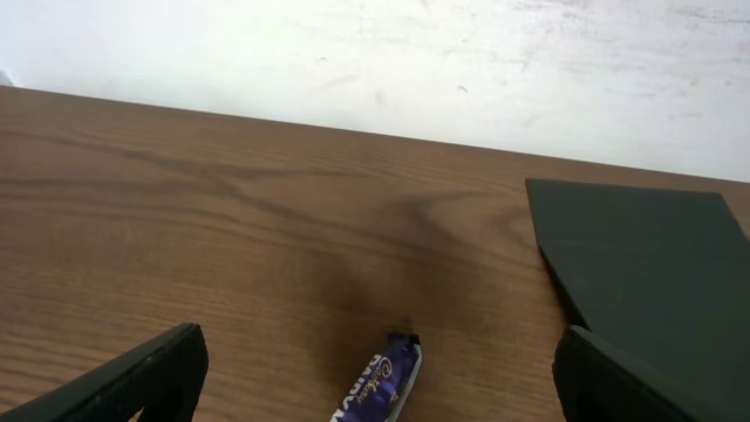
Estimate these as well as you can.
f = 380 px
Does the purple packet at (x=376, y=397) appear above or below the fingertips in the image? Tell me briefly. In the image, the purple packet at (x=376, y=397) is below the fingertips.
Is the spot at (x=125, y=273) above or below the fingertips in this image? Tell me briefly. In the image, the spot at (x=125, y=273) is above the fingertips.
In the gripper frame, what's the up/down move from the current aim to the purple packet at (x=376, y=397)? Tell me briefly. Roughly 5.6 inches down.
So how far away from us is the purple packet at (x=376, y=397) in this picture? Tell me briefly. Close to 9.5 inches.
